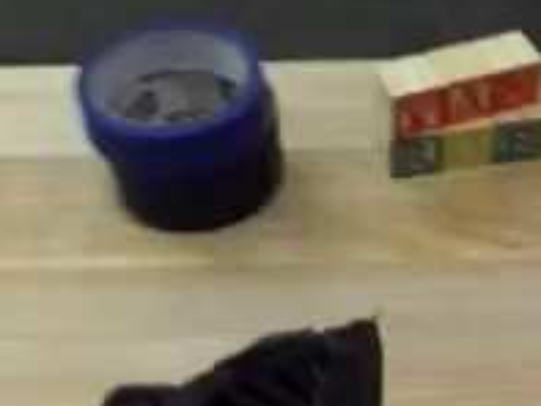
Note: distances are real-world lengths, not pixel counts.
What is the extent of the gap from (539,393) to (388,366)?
0.072 metres

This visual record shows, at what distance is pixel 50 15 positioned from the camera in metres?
2.314

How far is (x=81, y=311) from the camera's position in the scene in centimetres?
51.4

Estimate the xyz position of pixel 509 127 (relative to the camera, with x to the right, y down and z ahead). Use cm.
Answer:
(13.4, -4.2, 55.0)

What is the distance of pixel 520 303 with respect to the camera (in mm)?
491

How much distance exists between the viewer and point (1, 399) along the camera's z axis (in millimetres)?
478

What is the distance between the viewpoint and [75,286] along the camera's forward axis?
525 mm

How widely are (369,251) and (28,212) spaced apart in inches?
7.49

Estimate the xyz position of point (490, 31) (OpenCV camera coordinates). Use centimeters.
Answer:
(47.3, -36.7, 213.1)

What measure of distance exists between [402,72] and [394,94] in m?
0.019

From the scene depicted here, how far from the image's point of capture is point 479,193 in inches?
21.70

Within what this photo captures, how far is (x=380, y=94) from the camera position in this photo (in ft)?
1.797

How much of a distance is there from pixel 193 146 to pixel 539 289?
0.617 feet

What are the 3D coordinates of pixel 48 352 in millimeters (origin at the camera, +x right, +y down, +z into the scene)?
(-107, 73, 496)

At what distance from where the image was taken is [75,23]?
228.8cm

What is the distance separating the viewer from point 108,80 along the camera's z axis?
533 millimetres
